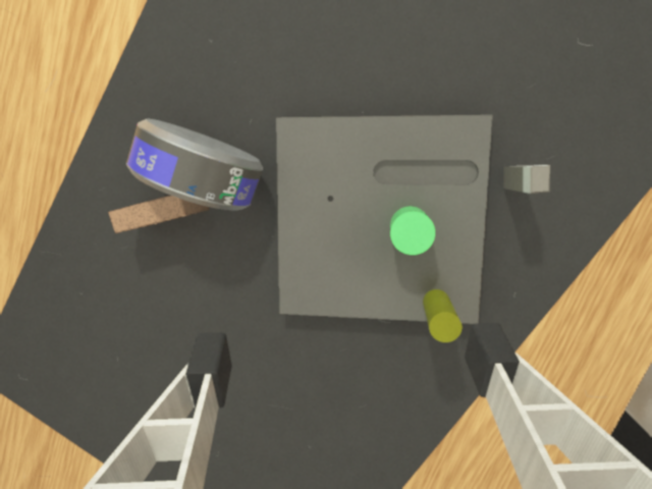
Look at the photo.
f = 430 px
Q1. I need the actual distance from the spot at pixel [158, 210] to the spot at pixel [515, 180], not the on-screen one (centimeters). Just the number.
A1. 24.4

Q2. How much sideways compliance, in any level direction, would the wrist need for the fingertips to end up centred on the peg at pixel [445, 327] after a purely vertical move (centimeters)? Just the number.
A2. 6.2

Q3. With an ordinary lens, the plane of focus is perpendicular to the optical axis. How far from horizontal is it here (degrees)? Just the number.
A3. 13

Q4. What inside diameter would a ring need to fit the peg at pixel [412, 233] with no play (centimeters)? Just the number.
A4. 2.8

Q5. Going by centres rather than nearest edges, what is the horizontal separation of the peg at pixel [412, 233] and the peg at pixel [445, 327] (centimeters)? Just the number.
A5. 6.0

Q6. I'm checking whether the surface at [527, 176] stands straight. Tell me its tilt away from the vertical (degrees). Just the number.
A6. 2

